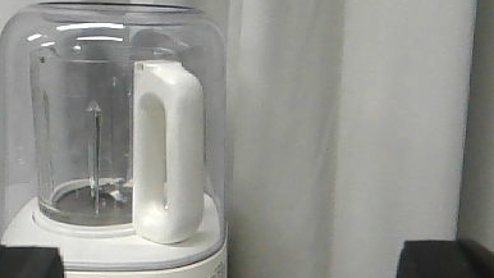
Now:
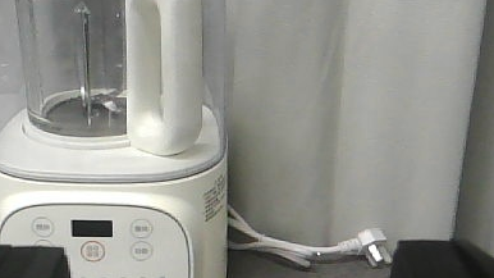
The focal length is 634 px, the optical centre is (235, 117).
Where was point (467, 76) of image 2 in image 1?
[455, 166]
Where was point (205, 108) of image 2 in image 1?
[207, 197]
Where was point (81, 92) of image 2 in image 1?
[89, 182]
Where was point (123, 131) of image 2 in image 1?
[128, 220]
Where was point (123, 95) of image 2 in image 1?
[129, 184]
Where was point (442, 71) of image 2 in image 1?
[430, 161]
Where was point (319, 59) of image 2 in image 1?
[314, 149]
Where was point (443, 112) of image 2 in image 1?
[433, 200]
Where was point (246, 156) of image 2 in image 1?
[245, 243]
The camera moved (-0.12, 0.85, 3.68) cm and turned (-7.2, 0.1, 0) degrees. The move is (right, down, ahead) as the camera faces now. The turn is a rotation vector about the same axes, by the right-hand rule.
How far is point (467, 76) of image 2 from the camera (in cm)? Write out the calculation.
In image 1: (455, 166)
Lens distortion: small
Corrected for the turn = (455, 166) rotated by (7.2, -0.1, 0) degrees = (453, 86)
Disparity in x = 453 − 467 = -14 px
Pixels from centre = 453 − 235 = 218 px
Depth = (focal length × move right − pixels from centre × move ahead) / disparity = (634 × (-0.12) − 218 × 3.68) / (-14) = (-76.08 − 802.24) / (-14) = -878.32 / (-14) = 62.7 cm
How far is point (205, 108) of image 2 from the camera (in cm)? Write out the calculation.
In image 1: (207, 197)
Lens distortion: small
Corrected for the turn = (207, 197) rotated by (7.2, -0.1, 0) degrees = (206, 117)
Disparity in y = 117 − 108 = 9 px, too small to triangulate
Depth ≈ 52.6 cm
